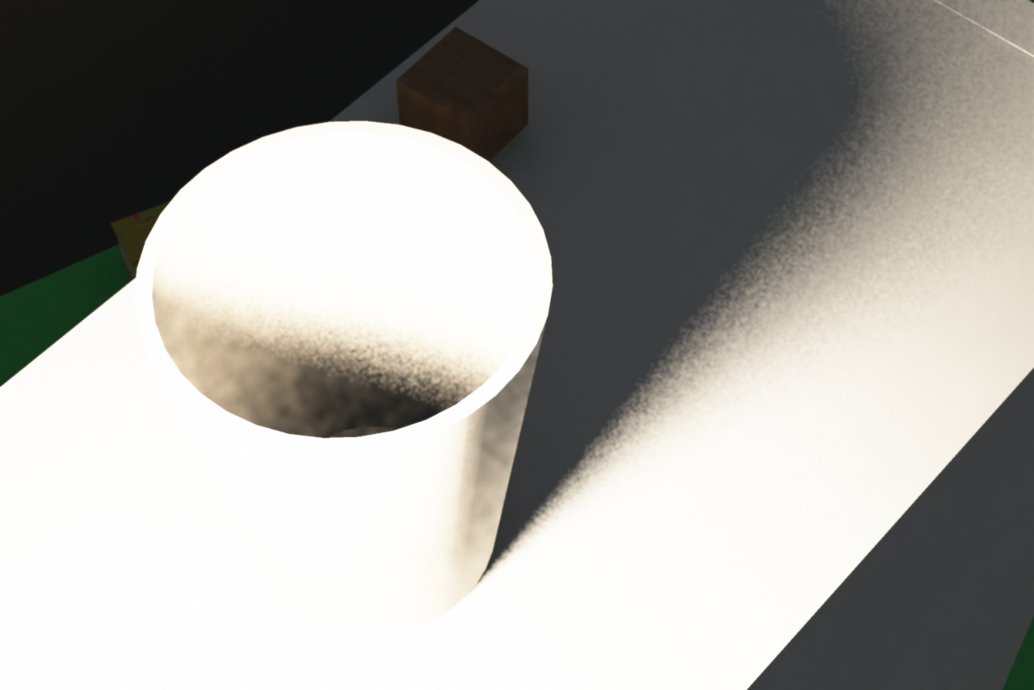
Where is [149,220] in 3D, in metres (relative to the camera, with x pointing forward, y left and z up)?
(1.213, 0.216, 0.074)

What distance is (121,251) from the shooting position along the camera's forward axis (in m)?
1.230

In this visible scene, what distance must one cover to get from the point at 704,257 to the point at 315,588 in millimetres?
136

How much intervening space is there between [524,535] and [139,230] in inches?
31.41

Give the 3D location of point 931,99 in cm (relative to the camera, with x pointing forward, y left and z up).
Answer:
(52.4, -10.5, 6.2)

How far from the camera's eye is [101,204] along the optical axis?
1724 millimetres

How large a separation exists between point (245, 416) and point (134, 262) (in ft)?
2.566

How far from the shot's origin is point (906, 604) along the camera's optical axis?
518 mm

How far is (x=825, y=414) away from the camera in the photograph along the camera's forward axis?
46.8 centimetres

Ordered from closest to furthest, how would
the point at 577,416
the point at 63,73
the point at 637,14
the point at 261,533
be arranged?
1. the point at 261,533
2. the point at 577,416
3. the point at 637,14
4. the point at 63,73

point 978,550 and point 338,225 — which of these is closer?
point 338,225

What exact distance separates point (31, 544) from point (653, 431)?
14.0 centimetres

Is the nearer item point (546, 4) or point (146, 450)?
point (146, 450)

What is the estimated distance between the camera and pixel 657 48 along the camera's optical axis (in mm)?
535

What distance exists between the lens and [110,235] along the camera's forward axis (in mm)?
1758

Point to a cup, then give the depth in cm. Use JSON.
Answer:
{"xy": [352, 342], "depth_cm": 44.2}

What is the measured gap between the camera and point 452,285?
42.1cm

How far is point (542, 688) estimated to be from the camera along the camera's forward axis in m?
0.429
